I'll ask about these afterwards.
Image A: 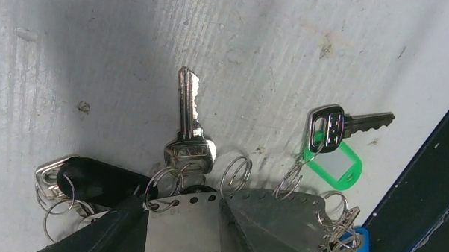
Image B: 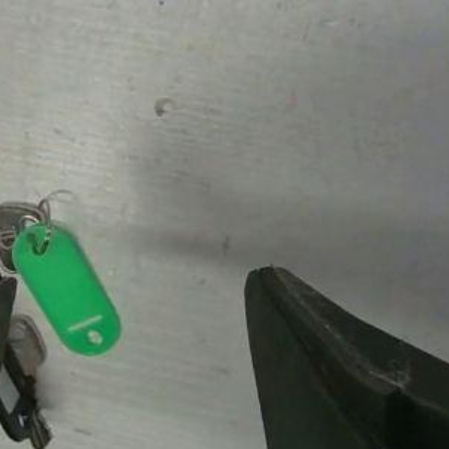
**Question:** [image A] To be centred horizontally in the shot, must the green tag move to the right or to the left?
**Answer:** left

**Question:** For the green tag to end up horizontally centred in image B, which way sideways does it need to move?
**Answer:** right

